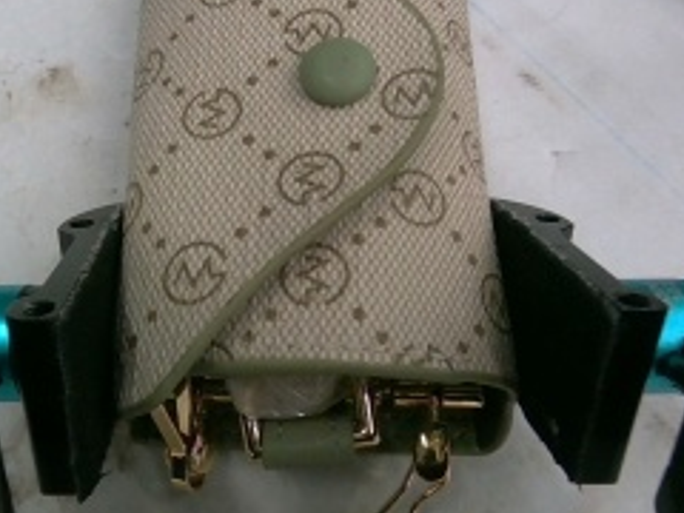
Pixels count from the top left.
(1) Could you check if the beige monogrammed key case near (312,180) is closer to the camera than 0.06 m? Yes or no?
Solution: No.
(2) So how far is point (121,360) from point (44,104) in meters? Tell me briefly.
Solution: Close to 0.07 m.
(3) Between point (588,41) and point (121,360), what's closest to the camera? Answer in a sentence.
Solution: Point (121,360) is in front.
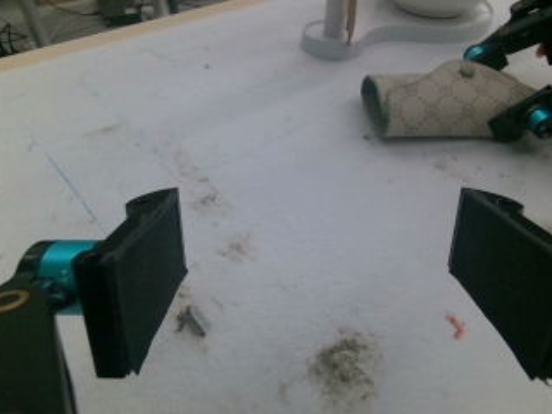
(4) Could you check if the key case near (439,97) is closer to the camera than 0.19 m? Yes or no?
Solution: No.
(5) So how far is the key case near (439,97) from point (259,337) in meters? Tell me briefly.
Solution: Close to 0.19 m.
(6) Between point (259,337) and point (399,180), what's closest to the camera? Answer in a sentence.
Solution: Point (259,337) is in front.
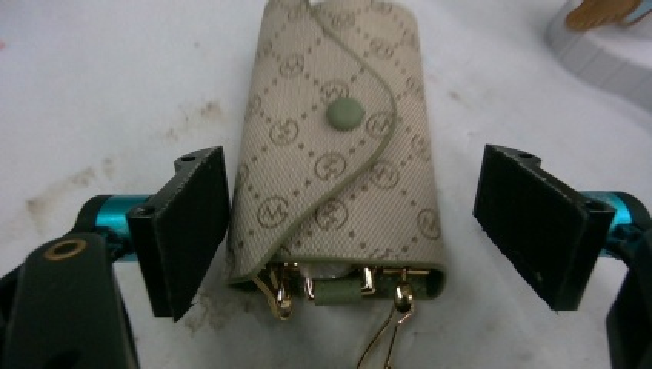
(7) Could you check if the key pouch near (339,145) is closer to the camera than 0.06 m? Yes or no?
Solution: No.
(8) So how far is point (111,29) from the key pouch near (339,145) in meters? Tell me briefly.
Solution: Close to 0.14 m.
(9) Between point (111,29) and point (303,28), what's closest to the camera? Answer in a sentence.
Solution: Point (303,28) is in front.
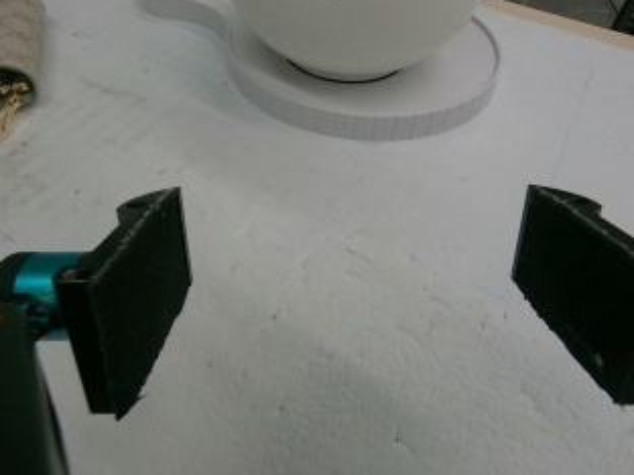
(10) Could you check if point (586,132) is closer to the camera than 0.5 m? Yes or no?
Solution: Yes.
(11) So how far is point (484,283) from the bowl near (354,33) in meters? Tell me briefly.
Solution: Close to 0.12 m.
(12) Between point (315,400) and the bowl near (354,33), what's closest to the camera? Answer in a sentence.
Solution: Point (315,400) is in front.
